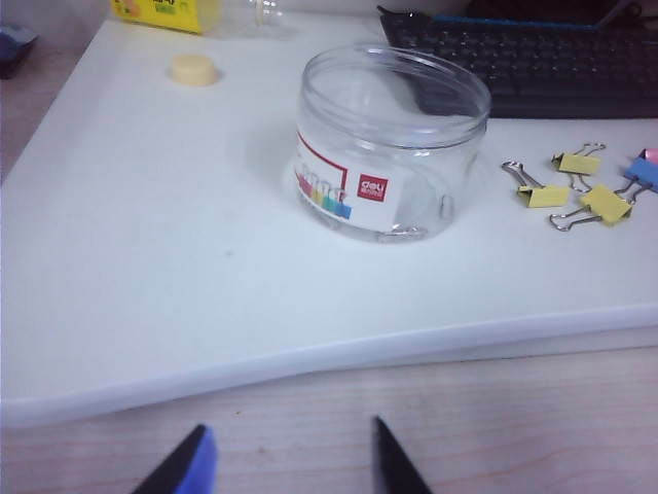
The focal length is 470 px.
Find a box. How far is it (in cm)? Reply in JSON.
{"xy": [391, 143], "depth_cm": 21.2}
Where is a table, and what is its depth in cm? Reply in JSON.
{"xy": [155, 257], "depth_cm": 22.1}
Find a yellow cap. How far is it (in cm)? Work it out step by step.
Location: (192, 69)
Edge pixels: (171, 70), (215, 70)
Apparent size = 215 - 171 = 44 px
Real size ~ 3.3 cm
Distance = focal length * real size / apparent size = 470 * 3.3 / 44 = 35.2 cm
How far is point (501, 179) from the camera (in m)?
0.305
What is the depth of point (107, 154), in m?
0.278
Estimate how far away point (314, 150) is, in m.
0.230
